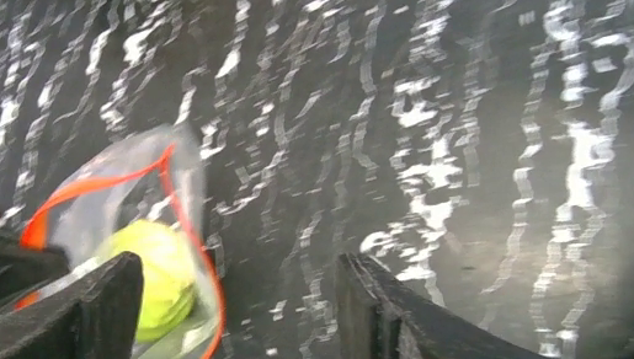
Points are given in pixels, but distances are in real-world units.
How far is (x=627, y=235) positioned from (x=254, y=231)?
0.922 ft

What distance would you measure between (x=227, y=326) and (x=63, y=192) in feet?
0.70

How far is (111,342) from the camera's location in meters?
0.11

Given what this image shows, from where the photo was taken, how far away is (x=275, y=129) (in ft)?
1.61

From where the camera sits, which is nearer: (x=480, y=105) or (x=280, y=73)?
(x=480, y=105)

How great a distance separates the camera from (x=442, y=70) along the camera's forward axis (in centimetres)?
45.7

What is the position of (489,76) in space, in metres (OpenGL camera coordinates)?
(0.136, 0.082, -0.443)

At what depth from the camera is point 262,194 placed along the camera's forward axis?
0.48 metres

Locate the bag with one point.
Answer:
(150,252)

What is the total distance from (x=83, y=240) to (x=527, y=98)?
0.34m

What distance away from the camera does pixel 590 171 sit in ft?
1.32

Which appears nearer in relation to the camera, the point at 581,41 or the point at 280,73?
the point at 581,41

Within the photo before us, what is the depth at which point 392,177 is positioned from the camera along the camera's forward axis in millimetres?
445

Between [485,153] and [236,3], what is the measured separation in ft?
0.95

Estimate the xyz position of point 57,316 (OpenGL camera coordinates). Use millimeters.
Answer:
(-46, -24, -89)

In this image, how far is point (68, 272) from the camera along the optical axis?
1.005ft

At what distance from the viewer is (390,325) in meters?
0.09

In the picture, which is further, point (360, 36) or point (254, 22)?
point (254, 22)
